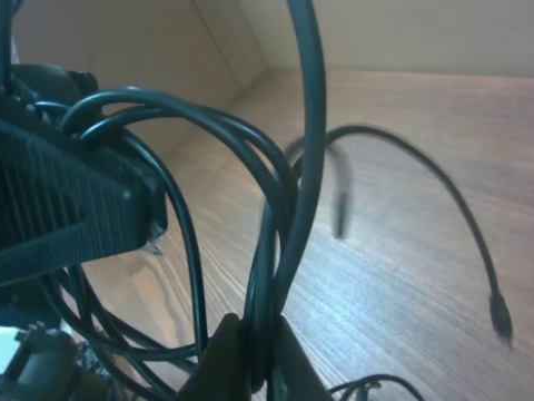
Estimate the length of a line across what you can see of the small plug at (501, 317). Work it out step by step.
Physical size ~ 4.8 cm
Edge pixels: (497, 293), (505, 342)
Size in pixels = sqrt((505 - 497)**2 + (342 - 293)**2) = 50 px
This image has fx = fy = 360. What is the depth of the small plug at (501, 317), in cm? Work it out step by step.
Depth = focal length * physical size / size in pixels = 360 * 4.8 / 50 = 34.6 cm
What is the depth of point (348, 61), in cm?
81.7
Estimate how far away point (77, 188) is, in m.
0.083
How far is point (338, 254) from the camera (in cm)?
48.9
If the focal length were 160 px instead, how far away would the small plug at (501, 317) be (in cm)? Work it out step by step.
Depth = focal length * physical size / size in pixels = 160 * 4.8 / 50 = 15.4 cm
